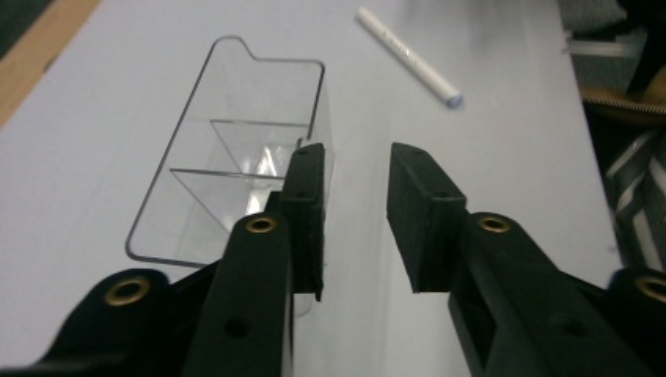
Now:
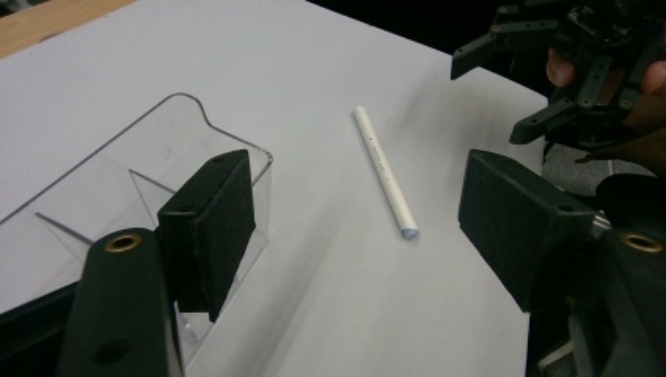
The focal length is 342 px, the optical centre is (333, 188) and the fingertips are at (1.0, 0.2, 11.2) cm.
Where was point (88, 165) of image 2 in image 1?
[183, 127]
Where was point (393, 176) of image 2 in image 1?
[419, 57]
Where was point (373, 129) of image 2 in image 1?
[382, 24]
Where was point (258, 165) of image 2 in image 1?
[312, 78]
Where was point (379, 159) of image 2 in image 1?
[400, 47]
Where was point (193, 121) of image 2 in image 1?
[240, 61]
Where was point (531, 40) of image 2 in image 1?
out of view
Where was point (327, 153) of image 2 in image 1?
[349, 62]
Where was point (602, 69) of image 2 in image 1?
out of view
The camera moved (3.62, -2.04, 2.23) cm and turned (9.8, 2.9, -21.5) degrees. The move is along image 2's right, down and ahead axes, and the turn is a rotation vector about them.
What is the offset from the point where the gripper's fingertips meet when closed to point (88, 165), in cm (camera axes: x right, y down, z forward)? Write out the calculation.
Same point in image 1: (183, 127)
Lens distortion: small
Corrected for the turn = (183, 127) rotated by (-9.8, -2.9, 21.5) degrees = (189, 131)
Shift in x = 189 - 88 = 101 px
Pixels from centre = 189 - 333 = -144 px
Depth = (focal length * move right - pixels from centre * move ahead) / shift = (342 * 3.62 - (-144) * 2.23) / 101 = (1238.04 - (-321.12)) / 101 = 1559.16 / 101 = 15.4 cm
Right of the camera = (x - centre x) * depth / focal length = (88 - 333) * 15.4 / 342 = -11.0 cm
Down from the camera = (y - centre y) * depth / focal length = (165 - 188) * 15.4 / 342 = -1.0 cm
From the fingertips = (right, down, depth) - fingertips = (-11.0, -1.0, 15.4) - (1.0, 0.2, 11.2) = (-12.0, -1.2, 4.2) cm
Would the fingertips close on that exact spot? no
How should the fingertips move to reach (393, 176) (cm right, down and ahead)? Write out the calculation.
Same point in image 1: (419, 57)
Lens distortion: small
Corrected for the turn = (419, 57) rotated by (-9.8, -2.9, 21.5) degrees = (427, 155)
Shift in x = 427 - 393 = 34 px
Pixels from centre = 427 - 333 = 94 px
Depth = (focal length * move right - pixels from centre * move ahead) / shift = (342 * 3.62 - 94 * 2.23) / 34 = (1238.04 - 209.62) / 34 = 1028.42 / 34 = 30.2 cm
Right of the camera = (x - centre x) * depth / focal length = (393 - 333) * 30.2 / 342 = 5.3 cm
Down from the camera = (y - centre y) * depth / focal length = (176 - 188) * 30.2 / 342 = -1.1 cm
From the fingertips = (right, down, depth) - fingertips = (5.3, -1.1, 30.2) - (1.0, 0.2, 11.2) = (4.3, -1.3, 19.0) cm
Would the fingertips close on that exact spot? no
